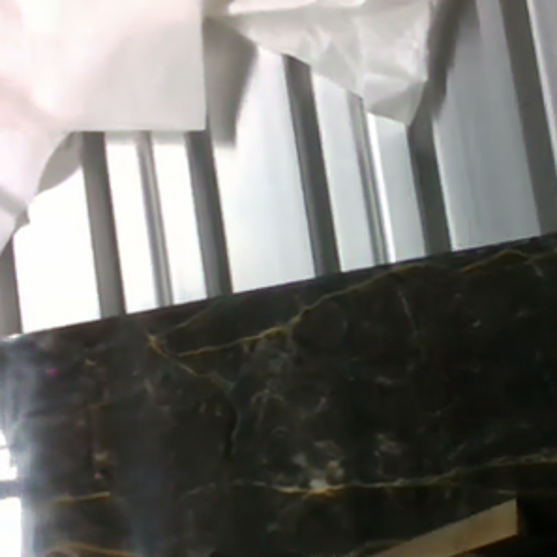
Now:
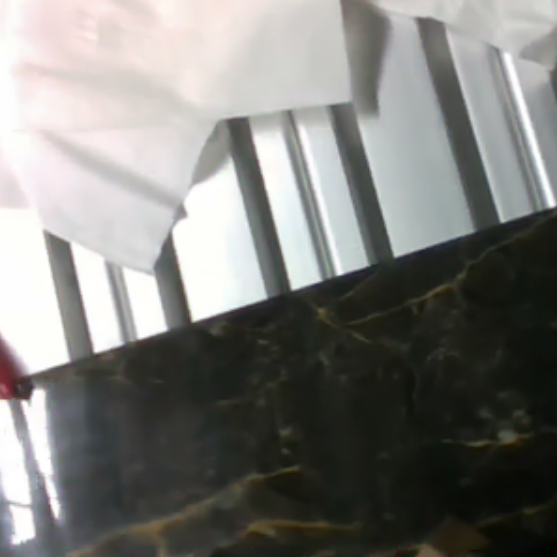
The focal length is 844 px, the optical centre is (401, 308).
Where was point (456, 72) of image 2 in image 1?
[317, 114]
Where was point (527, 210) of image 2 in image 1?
[369, 263]
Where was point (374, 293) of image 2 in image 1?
[207, 326]
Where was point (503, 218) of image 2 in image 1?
[344, 267]
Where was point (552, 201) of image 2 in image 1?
[393, 256]
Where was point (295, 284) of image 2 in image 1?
[131, 307]
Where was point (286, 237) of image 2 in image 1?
[127, 258]
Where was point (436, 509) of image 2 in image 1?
[239, 551]
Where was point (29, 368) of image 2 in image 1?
out of view
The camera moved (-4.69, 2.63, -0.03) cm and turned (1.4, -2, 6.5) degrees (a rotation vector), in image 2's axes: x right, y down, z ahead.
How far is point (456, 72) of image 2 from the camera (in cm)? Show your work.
In image 1: (317, 114)
Lens distortion: small
Corrected for the turn = (317, 114) rotated by (-1.4, 2, -6.5) degrees = (327, 145)
Parallax in x = 327 - 456 = -129 px
Pixels from centre = 327 - 401 = -74 px
Depth = (focal length * move right - pixels from centre * move ahead) / parallax = (844 * (-4.69) - (-74) * (-0.03)) / (-129) = (-3958.36 - 2.22) / (-129) = -3960.58 / (-129) = 30.7 cm
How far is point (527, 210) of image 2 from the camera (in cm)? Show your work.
In image 1: (369, 263)
Lens distortion: small
Corrected for the turn = (369, 263) rotated by (-1.4, 2, -6.5) degrees = (395, 286)
Parallax in x = 395 - 527 = -132 px
Pixels from centre = 395 - 401 = -6 px
Depth = (focal length * move right - pixels from centre * move ahead) / parallax = (844 * (-4.69) - (-6) * (-0.03)) / (-132) = (-3958.36 - 0.18) / (-132) = -3958.54 / (-132) = 30.0 cm
